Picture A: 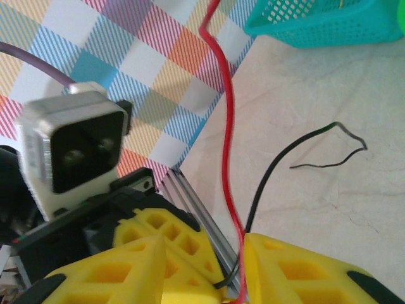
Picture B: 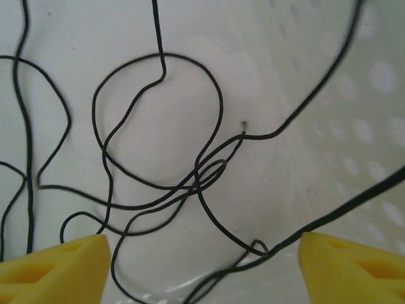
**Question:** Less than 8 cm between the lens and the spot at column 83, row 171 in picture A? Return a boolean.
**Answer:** False

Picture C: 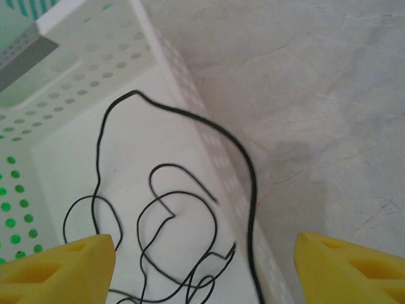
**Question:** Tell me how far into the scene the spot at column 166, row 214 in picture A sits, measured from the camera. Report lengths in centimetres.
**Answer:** 15

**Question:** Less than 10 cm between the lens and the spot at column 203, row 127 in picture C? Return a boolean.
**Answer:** False

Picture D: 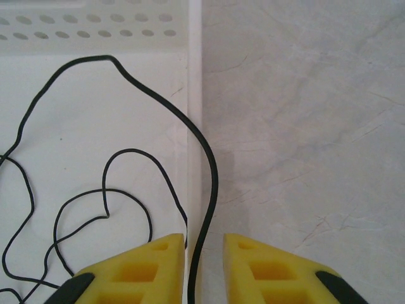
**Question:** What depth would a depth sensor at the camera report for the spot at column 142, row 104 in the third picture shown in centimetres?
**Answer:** 21

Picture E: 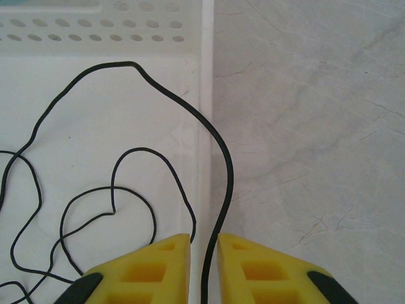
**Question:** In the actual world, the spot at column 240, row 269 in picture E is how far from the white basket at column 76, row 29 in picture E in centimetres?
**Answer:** 17

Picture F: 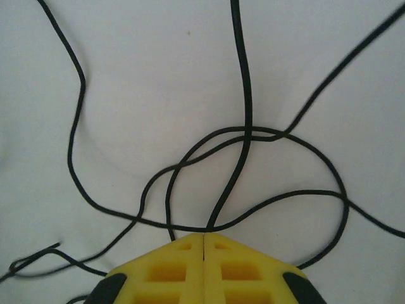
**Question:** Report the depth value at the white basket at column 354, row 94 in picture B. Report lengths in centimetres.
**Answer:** 13

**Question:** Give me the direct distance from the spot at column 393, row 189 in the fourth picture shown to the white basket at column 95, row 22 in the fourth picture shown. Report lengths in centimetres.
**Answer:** 23

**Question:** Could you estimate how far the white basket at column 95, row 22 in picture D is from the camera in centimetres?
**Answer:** 15

